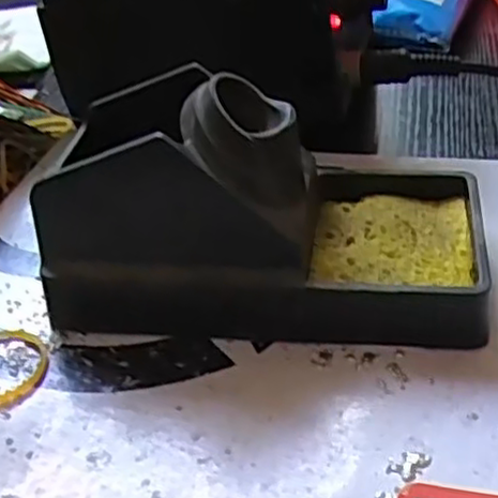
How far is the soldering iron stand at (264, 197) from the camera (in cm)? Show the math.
Opposite edges: (29, 200), (479, 208)
Physical span ≈ 15.8 cm
Span in the image = √((479 - 29)² + (208 - 200)²) = 450 px
Focal length ≈ 740 px
Distance = focal length · physical span / span in the image = 740 · 15.8 / 450 = 26.0 cm
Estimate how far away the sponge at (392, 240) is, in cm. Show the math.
Opposite edges: (314, 241), (472, 246)
Physical span ≈ 5.8 cm
Span in the image = √((472 - 314)² + (246 - 241)²) = 158 px
Distance = focal length · physical span / span in the image = 740 · 5.8 / 158 = 27.2 cm
